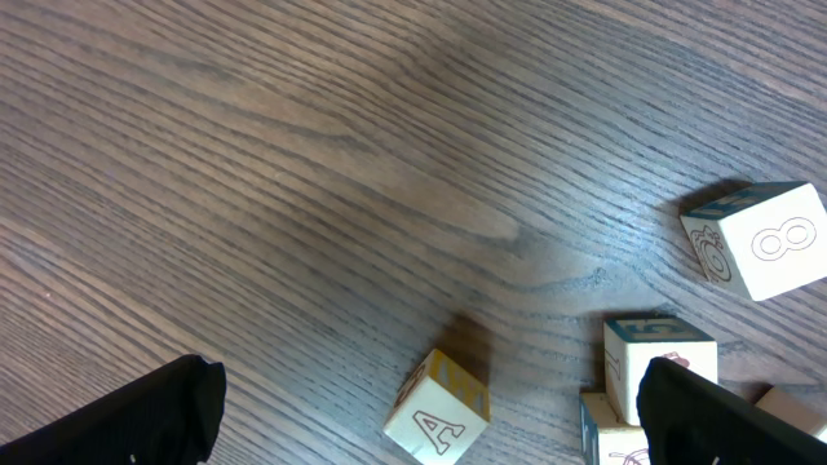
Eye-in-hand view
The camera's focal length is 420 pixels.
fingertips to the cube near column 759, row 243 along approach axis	5.1 centimetres
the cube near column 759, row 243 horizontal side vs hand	Right
